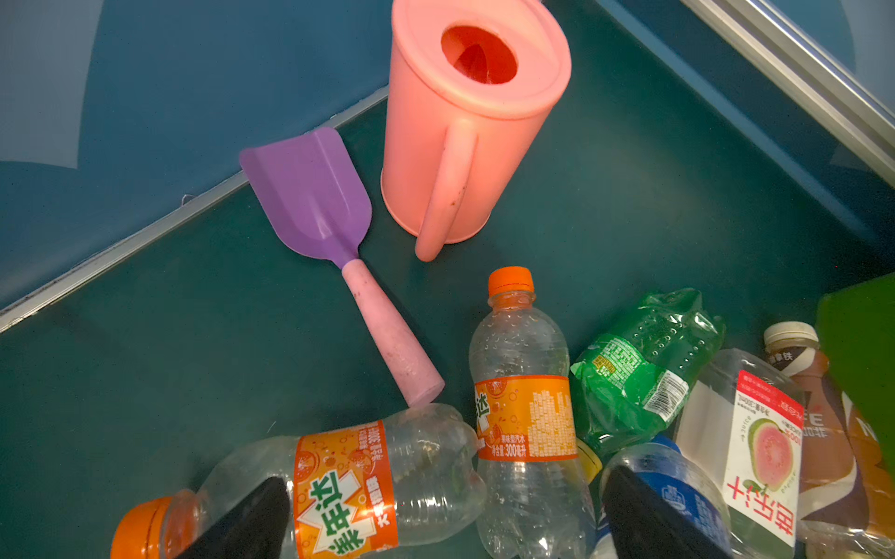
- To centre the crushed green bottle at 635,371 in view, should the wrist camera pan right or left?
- Right.
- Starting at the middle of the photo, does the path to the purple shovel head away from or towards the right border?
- Away from.
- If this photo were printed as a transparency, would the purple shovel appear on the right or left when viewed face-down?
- Right.
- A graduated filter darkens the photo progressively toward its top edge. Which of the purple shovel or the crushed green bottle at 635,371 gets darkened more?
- The purple shovel.
